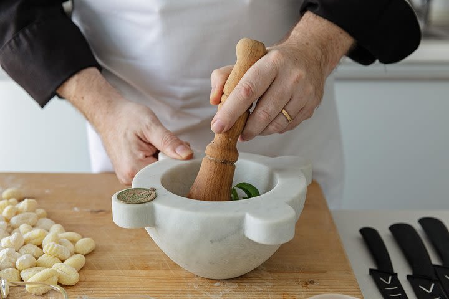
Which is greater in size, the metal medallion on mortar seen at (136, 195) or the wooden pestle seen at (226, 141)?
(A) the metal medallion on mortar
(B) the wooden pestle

B

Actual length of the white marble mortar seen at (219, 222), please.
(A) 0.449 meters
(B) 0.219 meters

B

